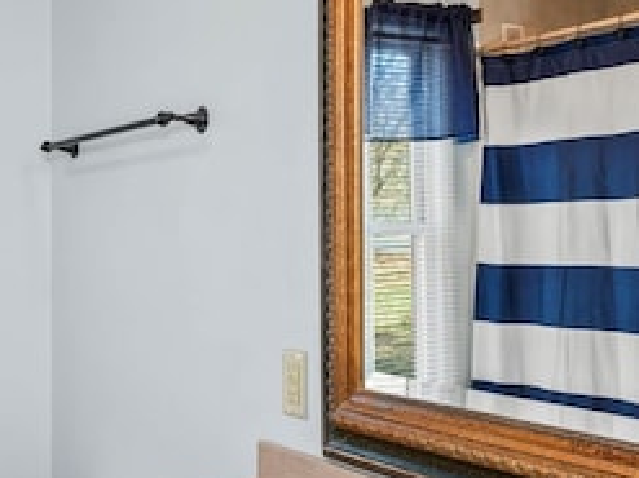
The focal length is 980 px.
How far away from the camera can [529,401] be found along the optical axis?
1.31 meters

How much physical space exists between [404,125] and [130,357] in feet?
3.37

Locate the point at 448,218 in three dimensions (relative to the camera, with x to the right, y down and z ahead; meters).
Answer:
(0.19, -0.03, 1.46)

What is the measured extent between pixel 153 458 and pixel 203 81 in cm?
84

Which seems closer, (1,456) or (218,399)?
(218,399)

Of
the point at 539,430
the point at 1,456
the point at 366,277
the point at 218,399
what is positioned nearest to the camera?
the point at 539,430

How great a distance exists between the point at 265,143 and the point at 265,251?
7.9 inches

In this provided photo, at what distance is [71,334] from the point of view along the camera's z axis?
253 centimetres

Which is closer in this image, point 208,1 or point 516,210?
point 516,210

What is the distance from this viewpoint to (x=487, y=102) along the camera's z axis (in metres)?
1.39

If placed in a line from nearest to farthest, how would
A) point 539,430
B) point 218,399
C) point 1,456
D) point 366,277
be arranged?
point 539,430 → point 366,277 → point 218,399 → point 1,456

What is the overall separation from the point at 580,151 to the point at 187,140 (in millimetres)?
992

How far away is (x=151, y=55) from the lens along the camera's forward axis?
7.19 feet

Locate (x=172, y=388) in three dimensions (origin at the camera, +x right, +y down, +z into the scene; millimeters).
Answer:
(-321, 327, 2085)

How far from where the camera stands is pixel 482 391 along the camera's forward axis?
138 centimetres

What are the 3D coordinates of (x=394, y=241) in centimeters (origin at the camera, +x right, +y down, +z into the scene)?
(11, 1, 154)

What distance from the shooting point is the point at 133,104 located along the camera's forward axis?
2.27 meters

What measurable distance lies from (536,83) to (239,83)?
738 millimetres

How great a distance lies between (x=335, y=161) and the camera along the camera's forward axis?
64.4 inches

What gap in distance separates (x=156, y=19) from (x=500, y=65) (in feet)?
3.41

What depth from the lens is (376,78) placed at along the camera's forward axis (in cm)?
157

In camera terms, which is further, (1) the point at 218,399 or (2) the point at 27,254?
(2) the point at 27,254

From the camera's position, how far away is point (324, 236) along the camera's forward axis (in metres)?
1.66
